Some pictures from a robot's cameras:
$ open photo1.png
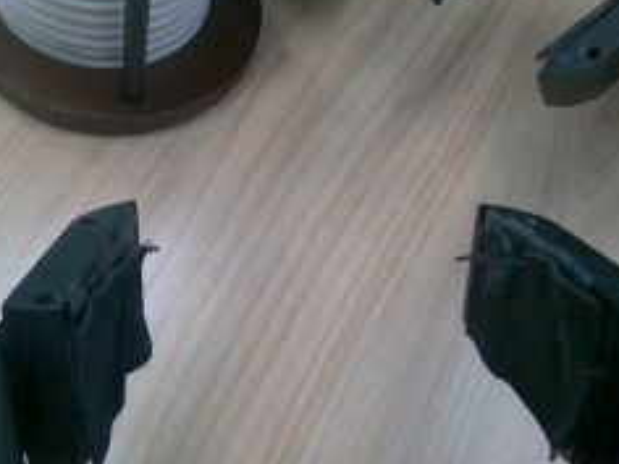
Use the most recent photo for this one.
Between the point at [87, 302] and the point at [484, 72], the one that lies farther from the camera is the point at [484, 72].
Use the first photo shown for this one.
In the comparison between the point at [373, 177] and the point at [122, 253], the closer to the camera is the point at [122, 253].
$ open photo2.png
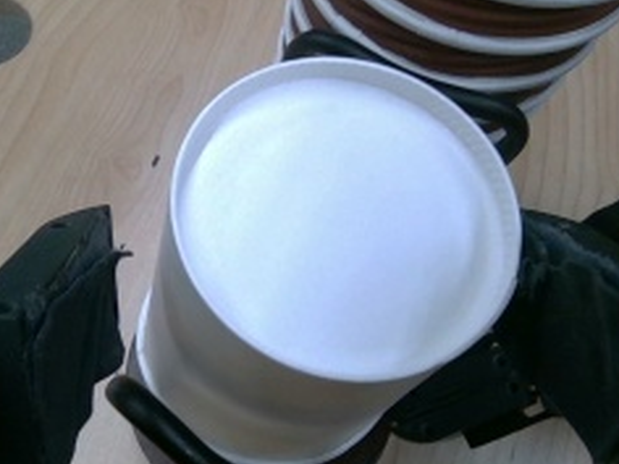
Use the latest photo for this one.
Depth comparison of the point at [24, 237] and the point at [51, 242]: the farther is the point at [24, 237].
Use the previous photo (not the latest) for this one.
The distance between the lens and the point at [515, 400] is 189 mm.
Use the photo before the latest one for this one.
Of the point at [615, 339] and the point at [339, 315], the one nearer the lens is the point at [615, 339].
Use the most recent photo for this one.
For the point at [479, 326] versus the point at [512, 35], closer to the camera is the point at [479, 326].
